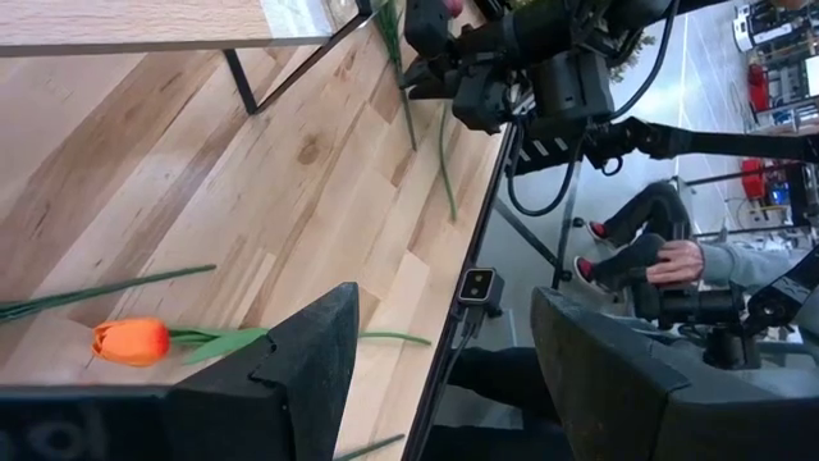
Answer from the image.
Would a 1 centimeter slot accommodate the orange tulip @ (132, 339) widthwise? Nope.
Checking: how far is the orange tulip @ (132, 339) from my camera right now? 27.9 centimeters.
